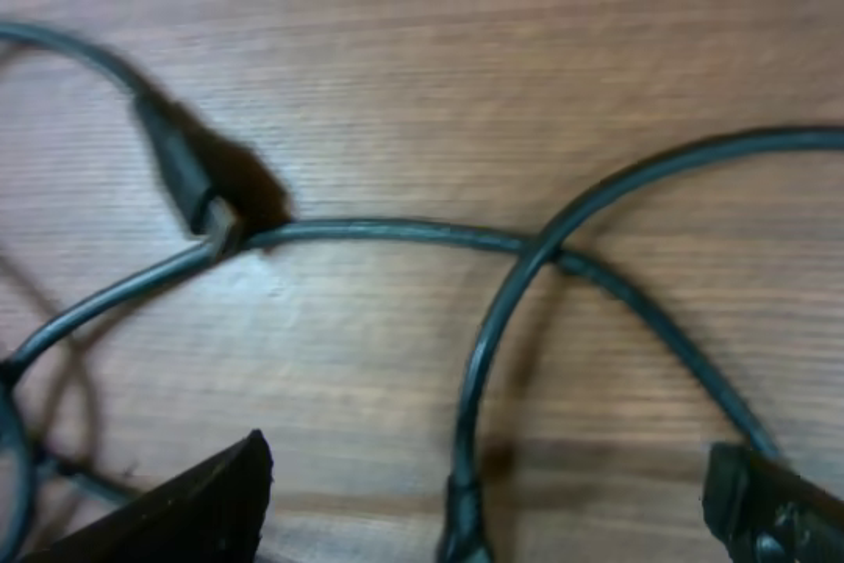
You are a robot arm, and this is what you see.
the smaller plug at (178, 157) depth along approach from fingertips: 6 centimetres.
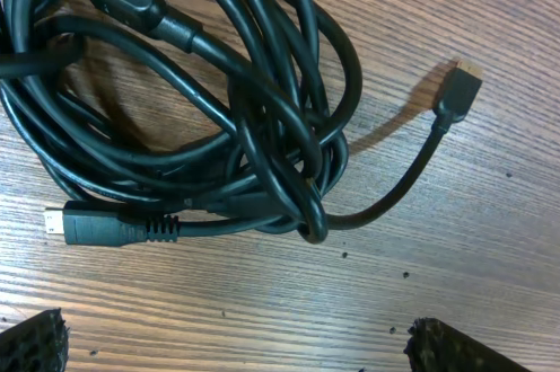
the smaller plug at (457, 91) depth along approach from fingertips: 10 centimetres.
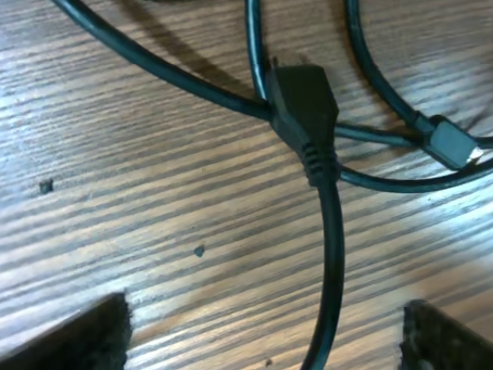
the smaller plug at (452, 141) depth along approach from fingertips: 7 centimetres.
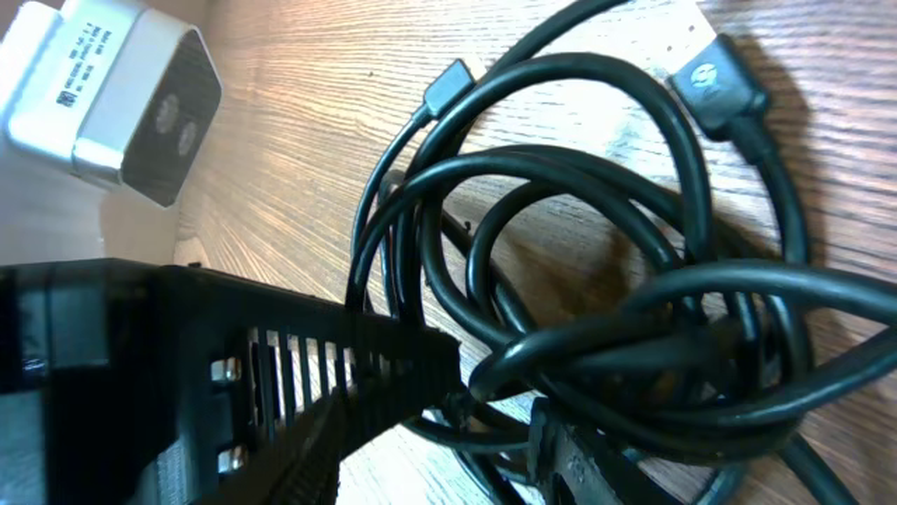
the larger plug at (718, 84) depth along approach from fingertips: 4 centimetres.
